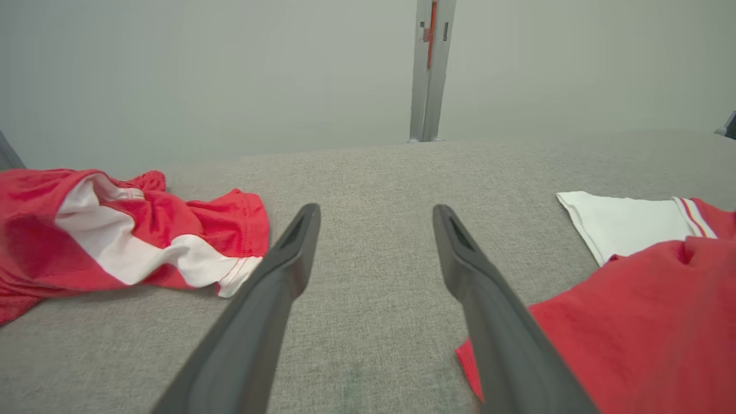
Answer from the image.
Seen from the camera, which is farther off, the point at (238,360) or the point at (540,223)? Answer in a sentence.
Between the point at (238,360) and the point at (540,223), the object deeper in the scene is the point at (540,223).
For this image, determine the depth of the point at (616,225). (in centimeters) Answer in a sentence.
The distance from the camera to the point at (616,225) is 23.9 cm.
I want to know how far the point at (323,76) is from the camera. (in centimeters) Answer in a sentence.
From where the picture was taken, the point at (323,76) is about 60.4 cm away.
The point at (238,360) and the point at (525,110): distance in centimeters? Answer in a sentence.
As the crow flies, the point at (238,360) to the point at (525,110) is 81.8 cm.
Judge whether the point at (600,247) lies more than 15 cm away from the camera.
Yes
